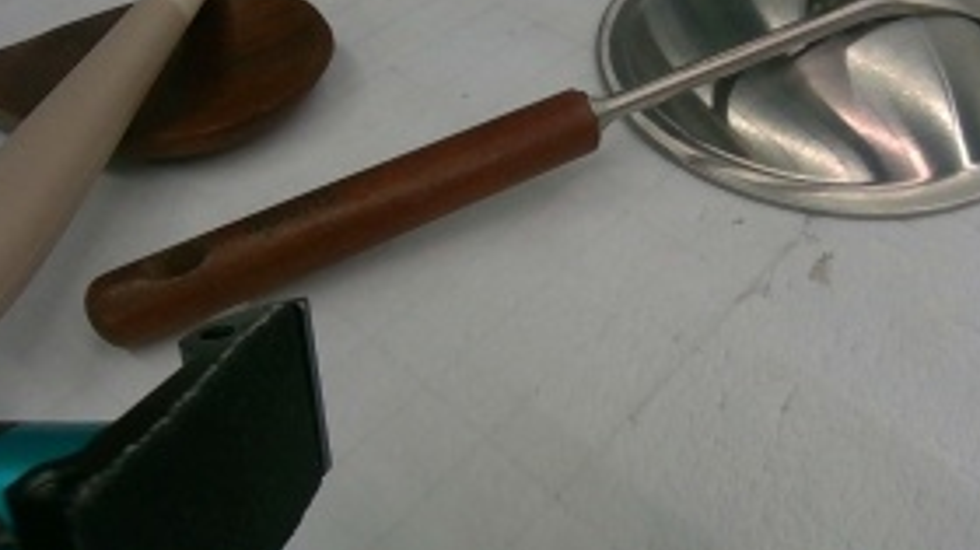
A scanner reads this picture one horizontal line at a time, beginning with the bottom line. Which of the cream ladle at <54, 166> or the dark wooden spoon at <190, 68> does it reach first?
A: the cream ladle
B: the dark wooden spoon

A

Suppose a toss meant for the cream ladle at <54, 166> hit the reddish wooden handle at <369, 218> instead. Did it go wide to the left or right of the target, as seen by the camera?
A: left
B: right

B

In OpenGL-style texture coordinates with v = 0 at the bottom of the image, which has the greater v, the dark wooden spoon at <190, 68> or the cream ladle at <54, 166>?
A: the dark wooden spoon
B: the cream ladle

A

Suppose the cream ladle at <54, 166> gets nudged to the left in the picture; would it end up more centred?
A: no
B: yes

A

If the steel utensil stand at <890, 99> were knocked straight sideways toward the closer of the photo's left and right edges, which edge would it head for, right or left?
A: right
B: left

A

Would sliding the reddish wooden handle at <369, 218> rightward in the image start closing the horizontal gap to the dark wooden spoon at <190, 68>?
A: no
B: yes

A

